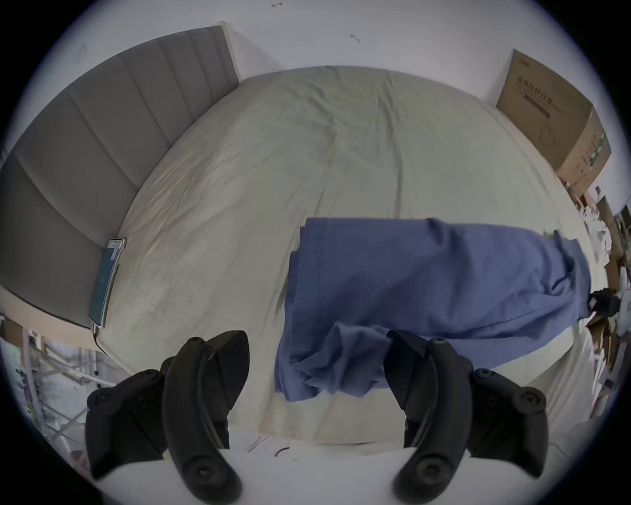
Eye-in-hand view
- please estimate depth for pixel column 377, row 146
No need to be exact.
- 26 cm
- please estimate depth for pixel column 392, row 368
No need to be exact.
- 9 cm
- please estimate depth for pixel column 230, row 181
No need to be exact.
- 25 cm
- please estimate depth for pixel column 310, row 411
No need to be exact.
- 12 cm
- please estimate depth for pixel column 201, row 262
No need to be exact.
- 19 cm
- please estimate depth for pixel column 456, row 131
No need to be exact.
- 30 cm
